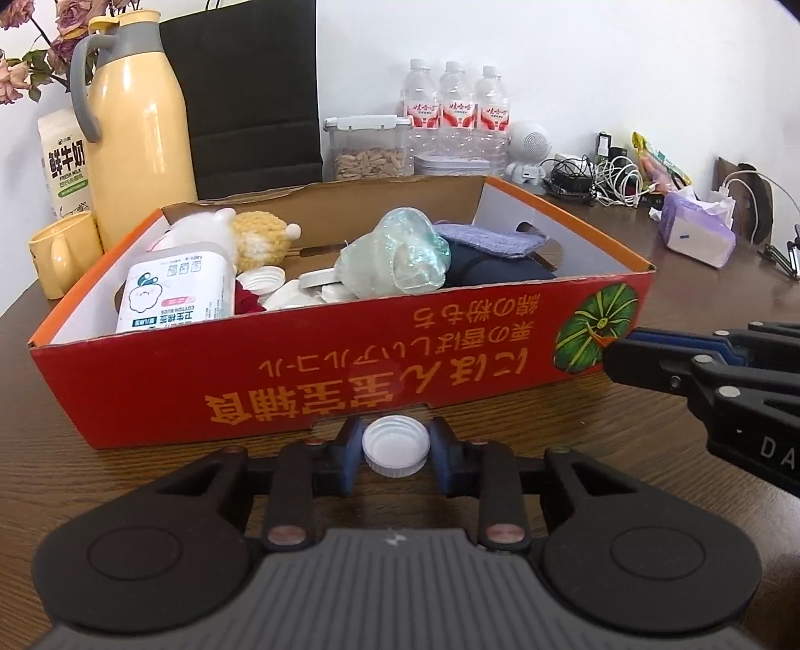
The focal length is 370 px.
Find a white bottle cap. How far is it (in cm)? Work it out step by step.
Position in the image: (395, 446)
Endpoints: (396, 415), (396, 478)
Span in pixels = 478 - 415 = 63 px
True span: about 2.4 cm
Depth = focal length * true span / span in pixels = 370 * 2.4 / 63 = 14.1 cm
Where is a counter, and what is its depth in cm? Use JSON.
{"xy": [125, 480], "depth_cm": 13.8}
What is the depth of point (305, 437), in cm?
16.9
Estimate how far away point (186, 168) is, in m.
0.361
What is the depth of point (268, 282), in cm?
26.7
